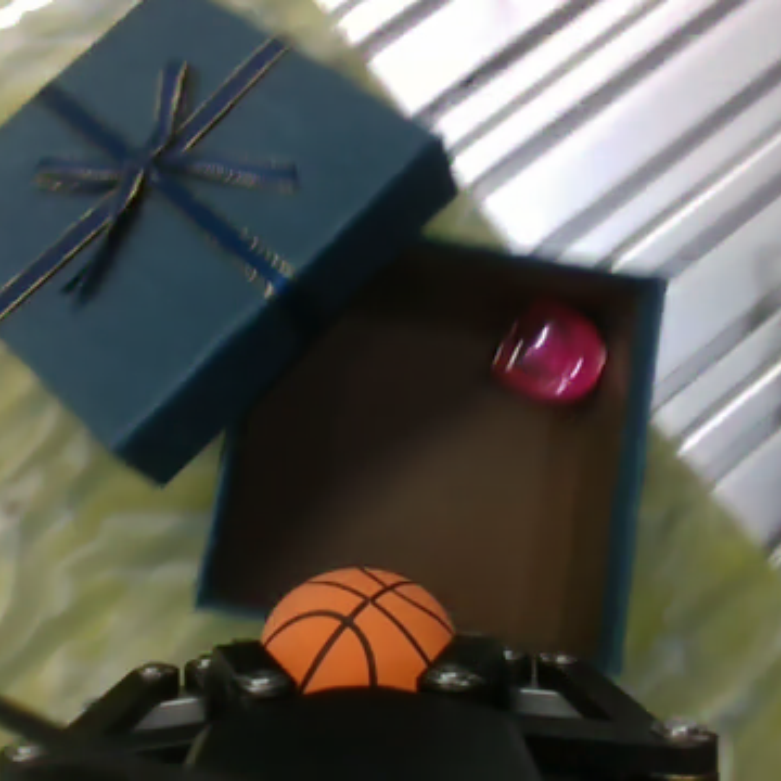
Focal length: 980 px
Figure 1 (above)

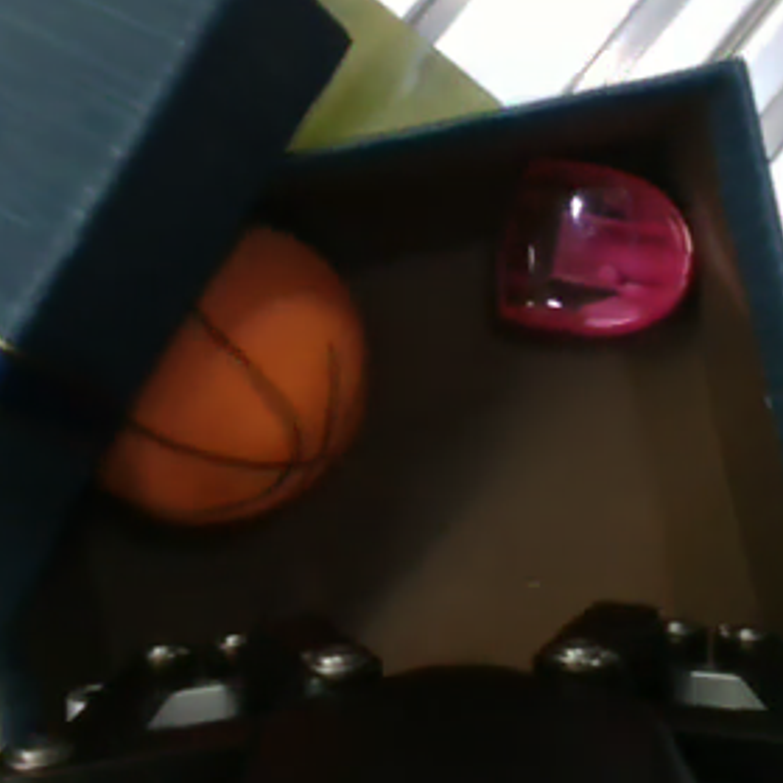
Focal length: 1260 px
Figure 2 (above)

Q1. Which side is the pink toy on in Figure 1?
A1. Right.

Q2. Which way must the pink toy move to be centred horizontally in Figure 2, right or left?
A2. Left.

